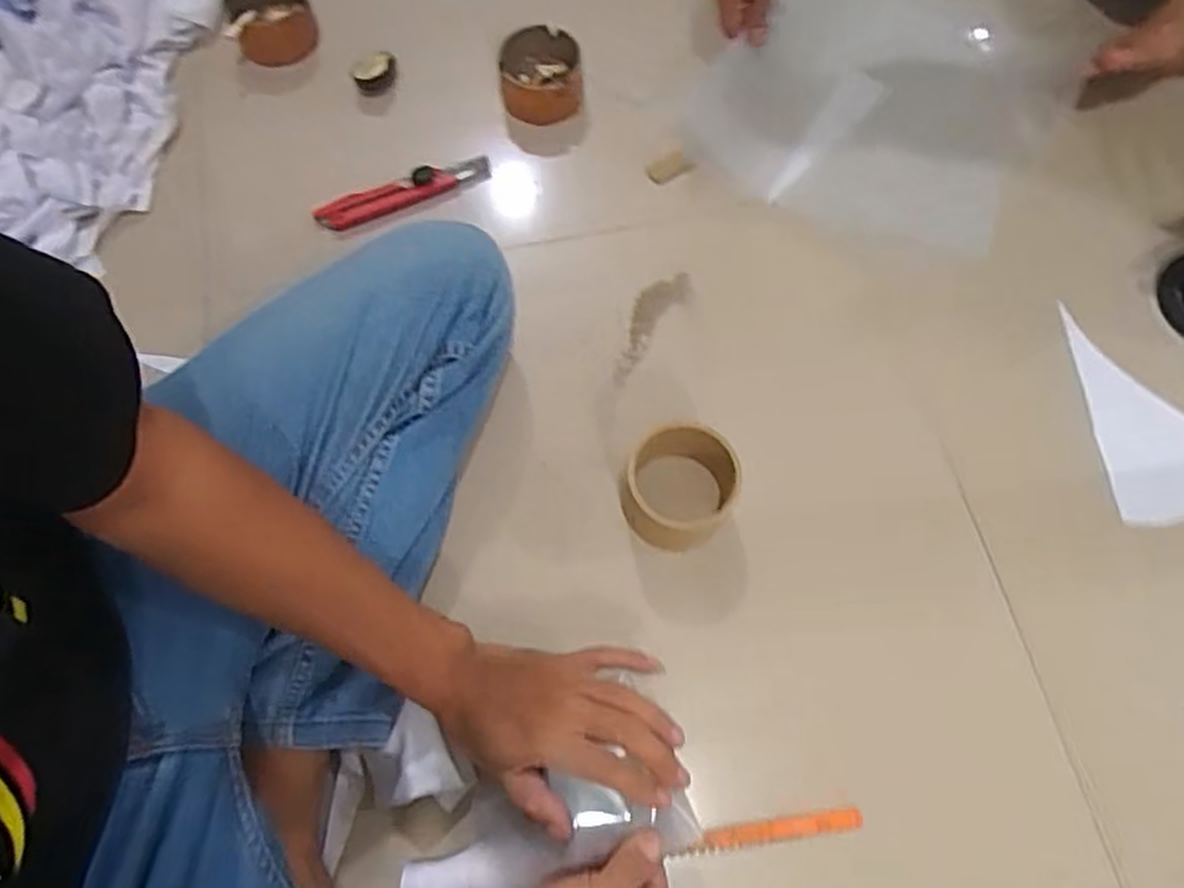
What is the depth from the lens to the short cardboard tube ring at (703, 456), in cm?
60.3
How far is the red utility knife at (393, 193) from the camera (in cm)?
73.3
